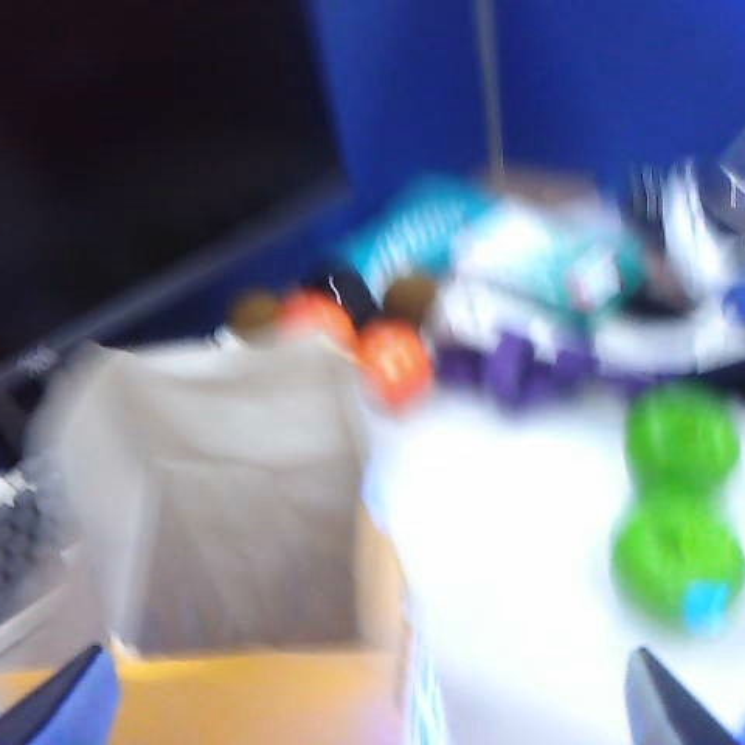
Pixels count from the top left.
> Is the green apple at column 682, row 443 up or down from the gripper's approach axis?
Down.
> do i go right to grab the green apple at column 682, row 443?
yes
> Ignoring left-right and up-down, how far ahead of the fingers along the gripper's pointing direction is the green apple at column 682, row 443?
13.7 inches forward.
